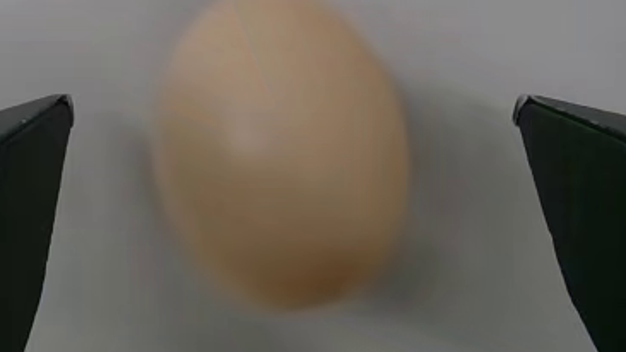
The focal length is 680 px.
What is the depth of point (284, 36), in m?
0.10
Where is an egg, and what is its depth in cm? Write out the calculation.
Pixel: (283, 146)
Opposite edges: (154, 149), (409, 149)
Apparent size = 409 - 154 = 255 px
Physical size ≈ 3.7 cm
Distance from the camera = focal length * physical size / apparent size = 680 * 3.7 / 255 = 9.9 cm
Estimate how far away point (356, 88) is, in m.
0.10
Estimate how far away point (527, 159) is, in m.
0.10
